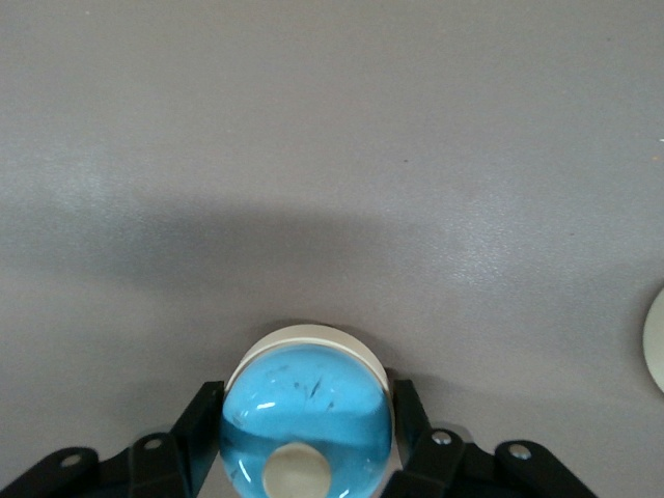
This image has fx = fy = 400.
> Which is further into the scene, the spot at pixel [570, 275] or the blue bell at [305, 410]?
The spot at pixel [570, 275] sits farther back.
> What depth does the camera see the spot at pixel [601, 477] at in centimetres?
15.8 centimeters from the camera.
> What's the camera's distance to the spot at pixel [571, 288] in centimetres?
Depth: 15.8 centimeters.
